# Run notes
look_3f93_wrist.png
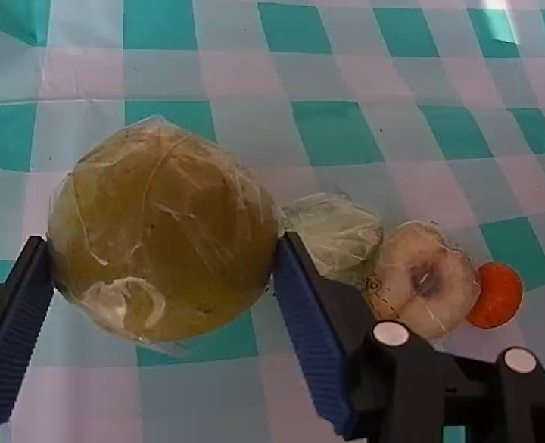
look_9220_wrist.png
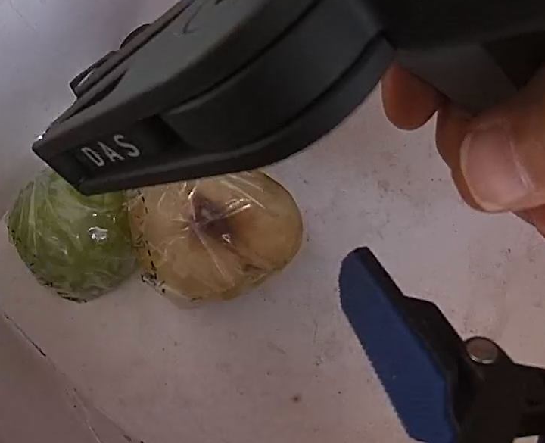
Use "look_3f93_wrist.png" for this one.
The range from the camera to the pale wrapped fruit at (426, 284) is 22.5 cm.
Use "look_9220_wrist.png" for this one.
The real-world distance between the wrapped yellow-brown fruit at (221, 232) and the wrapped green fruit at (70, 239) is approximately 5.6 cm.
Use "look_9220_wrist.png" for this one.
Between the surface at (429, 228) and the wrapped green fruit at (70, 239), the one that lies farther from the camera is the surface at (429, 228).
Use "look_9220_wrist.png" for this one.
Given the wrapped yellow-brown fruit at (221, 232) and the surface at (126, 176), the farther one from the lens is the wrapped yellow-brown fruit at (221, 232).
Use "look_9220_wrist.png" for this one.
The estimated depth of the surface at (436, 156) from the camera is 20.0 cm.
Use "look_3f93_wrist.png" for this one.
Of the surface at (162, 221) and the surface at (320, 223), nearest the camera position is the surface at (162, 221).
